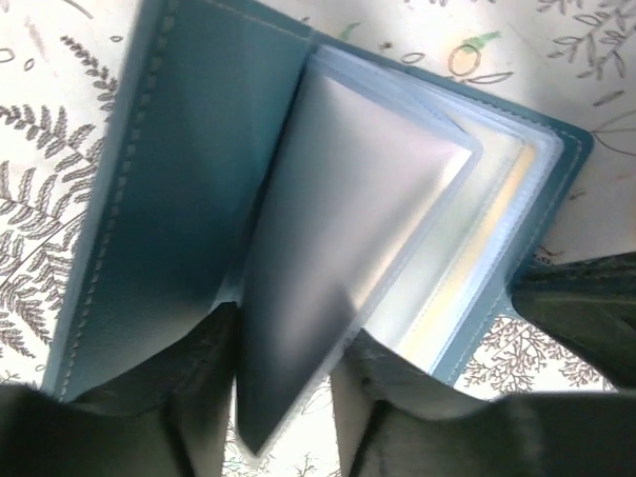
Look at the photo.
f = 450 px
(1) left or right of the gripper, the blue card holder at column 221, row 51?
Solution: My answer: left.
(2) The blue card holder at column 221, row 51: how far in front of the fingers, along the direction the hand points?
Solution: Approx. 0.6 cm.
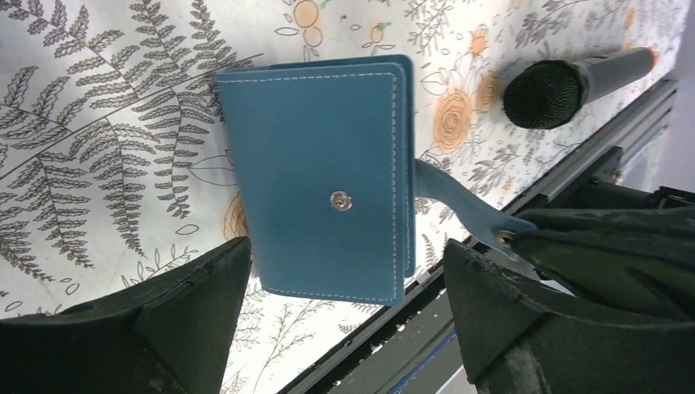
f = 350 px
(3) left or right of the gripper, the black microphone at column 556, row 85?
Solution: My answer: right.
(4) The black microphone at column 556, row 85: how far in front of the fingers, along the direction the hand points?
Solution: Approx. 12.9 cm.
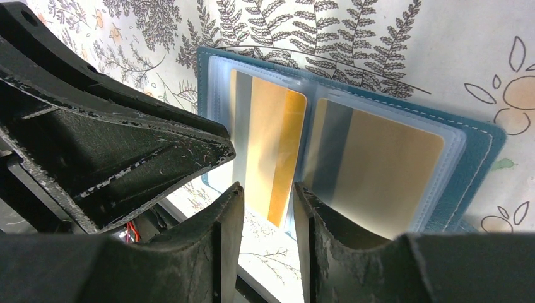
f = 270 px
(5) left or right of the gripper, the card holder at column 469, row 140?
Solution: My answer: right.
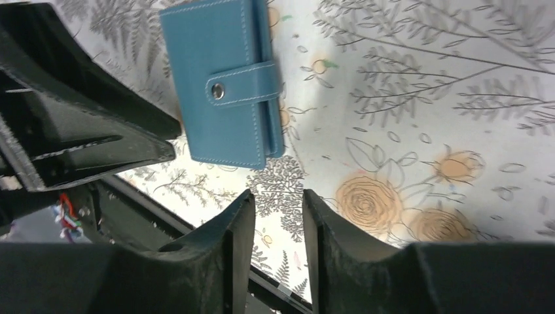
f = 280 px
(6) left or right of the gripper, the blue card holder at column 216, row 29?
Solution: My answer: left.
